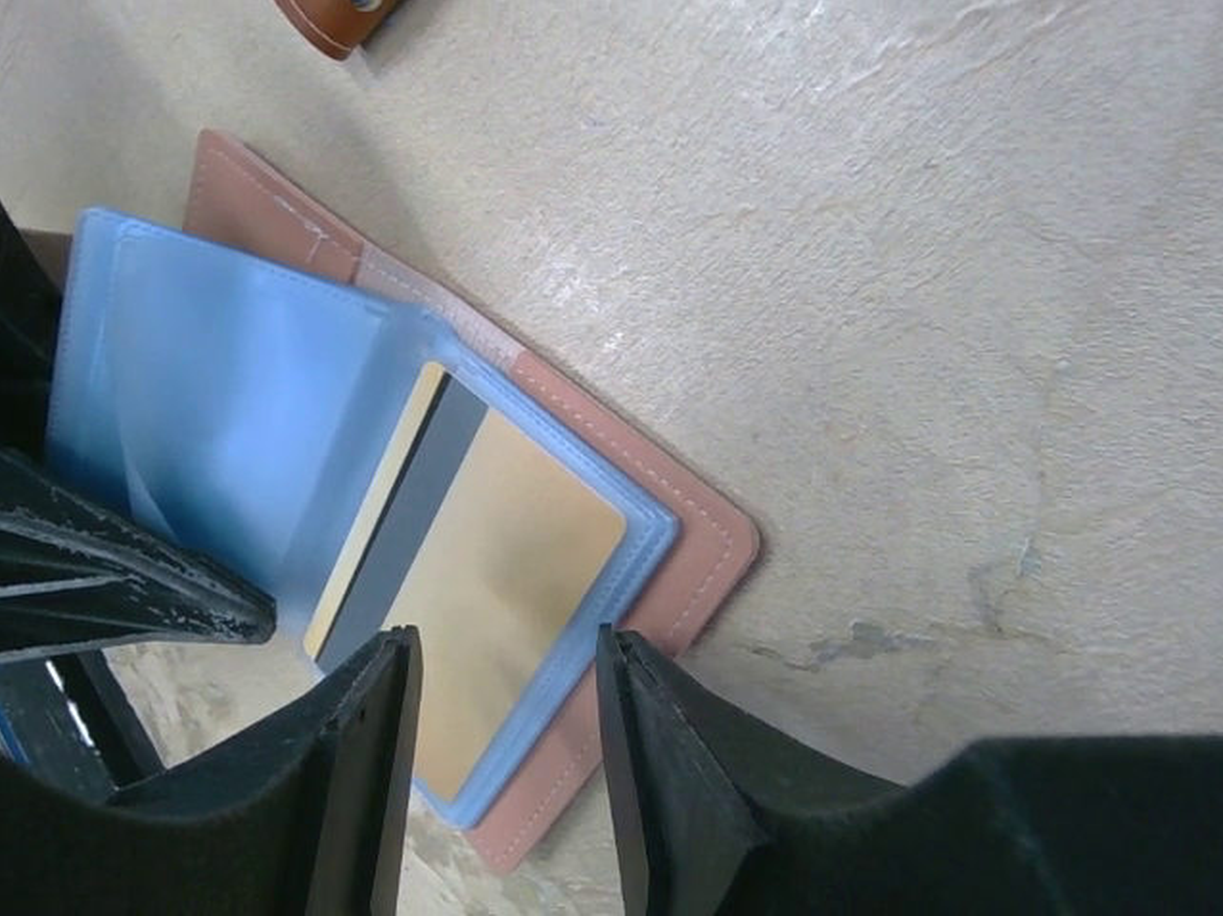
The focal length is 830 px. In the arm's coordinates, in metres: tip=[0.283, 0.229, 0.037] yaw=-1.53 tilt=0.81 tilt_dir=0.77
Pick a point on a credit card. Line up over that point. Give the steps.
Credit card: at (505, 543)
Spot straight below the gripper: (572, 631)
Offset right in the image ≈ -0.014 m
Offset up in the image ≈ 0.016 m
Image right, in the arm's axes = (cos(yaw), sin(yaw)) = (cos(-1.53), sin(-1.53)) = (0.041, -0.999)
Image up, in the arm's axes = (-sin(yaw), cos(yaw)) = (0.999, 0.041)
Move = offset right × image right + offset up × image up = -0.014 × (0.041, -0.999) + 0.016 × (0.999, 0.041) = (0.015, 0.015) m
New position = tip + move = (0.283, 0.229) + (0.015, 0.015) = (0.298, 0.244) m
Length of the move = √(0.015² + 0.015²) = 0.021 m
Already lined up (within 0.02 m)? 0.021 ≥ 0.02, so no
